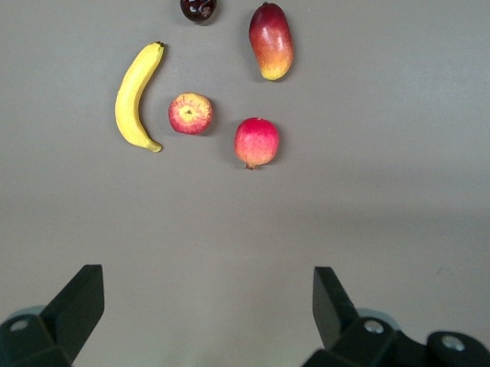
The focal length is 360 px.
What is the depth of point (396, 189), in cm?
62.6
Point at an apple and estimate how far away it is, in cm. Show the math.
Position in the image: (192, 109)
Edges: (169, 113), (212, 113)
Size in the image = 212 - 169 = 43 px
Real size ≈ 7.1 cm
Distance from the camera = focal length * real size / size in the image = 360 * 7.1 / 43 = 59.4 cm
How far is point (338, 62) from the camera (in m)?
0.614
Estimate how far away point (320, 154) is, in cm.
63.2
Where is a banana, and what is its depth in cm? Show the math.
Position in the image: (140, 72)
Edges: (138, 145), (140, 51)
Size in the image = sqrt((140 - 138)^2 + (145 - 51)^2) = 94 px
Real size ≈ 16.3 cm
Distance from the camera = focal length * real size / size in the image = 360 * 16.3 / 94 = 62.4 cm
